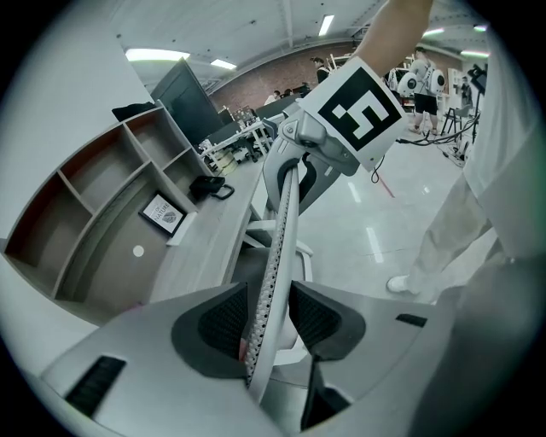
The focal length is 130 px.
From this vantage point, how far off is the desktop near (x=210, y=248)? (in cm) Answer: Estimated at 41.1 cm.
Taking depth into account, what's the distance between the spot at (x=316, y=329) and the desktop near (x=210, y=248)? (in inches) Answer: Looks like 16.5 in.
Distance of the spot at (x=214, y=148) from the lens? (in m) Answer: That's 2.670 m.
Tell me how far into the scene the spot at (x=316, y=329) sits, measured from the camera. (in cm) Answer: Roughly 6.6 cm.
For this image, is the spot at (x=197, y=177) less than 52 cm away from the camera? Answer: no
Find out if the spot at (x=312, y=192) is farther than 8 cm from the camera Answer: yes
